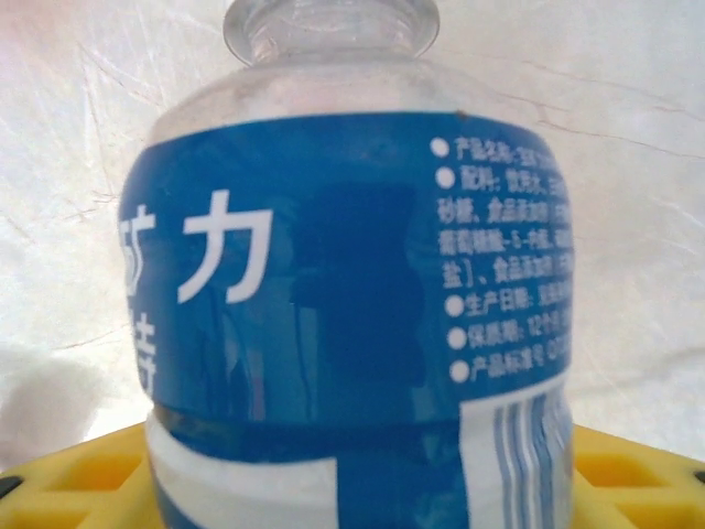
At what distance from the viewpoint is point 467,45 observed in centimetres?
11.3

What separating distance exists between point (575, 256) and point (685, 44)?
0.06 m

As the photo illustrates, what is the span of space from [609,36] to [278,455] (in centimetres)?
13.2

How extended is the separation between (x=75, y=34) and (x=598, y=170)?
0.468ft

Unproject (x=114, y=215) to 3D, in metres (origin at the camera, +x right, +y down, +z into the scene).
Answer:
(-0.062, -0.013, 0.114)

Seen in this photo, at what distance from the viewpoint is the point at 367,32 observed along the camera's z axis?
110 mm

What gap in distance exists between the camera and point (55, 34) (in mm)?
104

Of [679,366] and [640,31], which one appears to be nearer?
[640,31]

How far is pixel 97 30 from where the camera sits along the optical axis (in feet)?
0.34

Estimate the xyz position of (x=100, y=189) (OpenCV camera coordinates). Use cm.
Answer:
(-6.4, -2.0, 11.2)

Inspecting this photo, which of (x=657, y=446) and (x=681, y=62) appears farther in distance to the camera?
(x=657, y=446)

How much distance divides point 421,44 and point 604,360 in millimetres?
111

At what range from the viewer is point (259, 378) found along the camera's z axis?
5.2 cm

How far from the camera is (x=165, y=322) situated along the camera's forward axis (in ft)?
0.19

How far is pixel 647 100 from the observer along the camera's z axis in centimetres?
12.0

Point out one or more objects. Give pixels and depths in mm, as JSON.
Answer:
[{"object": "blue-labelled bottle", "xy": [353, 320], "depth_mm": 51}]

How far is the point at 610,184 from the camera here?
125 mm
